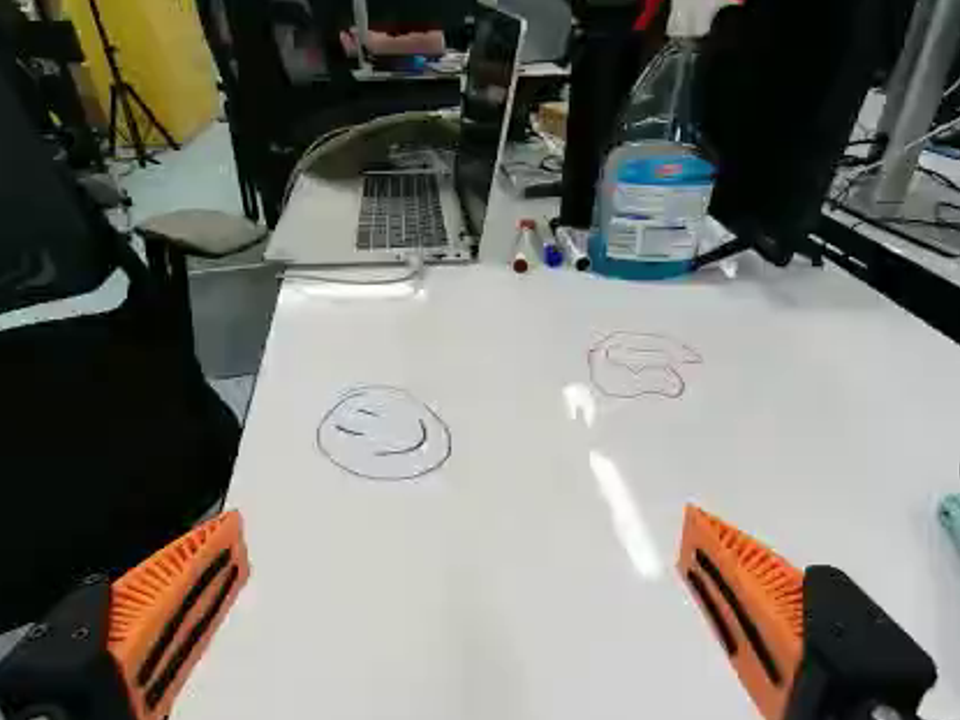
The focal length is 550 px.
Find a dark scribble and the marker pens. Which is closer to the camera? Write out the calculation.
Dark scribble: at (385, 431), depth ≈ 38.3 cm
Marker pens: at (554, 251), depth ≈ 59.9 cm
Depths: 38.3 < 59.9
Closer: dark scribble
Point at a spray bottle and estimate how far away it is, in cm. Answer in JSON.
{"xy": [651, 209], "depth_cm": 53.0}
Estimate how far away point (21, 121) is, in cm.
66.7
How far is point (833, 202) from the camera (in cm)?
74.9
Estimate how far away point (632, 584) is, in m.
0.29
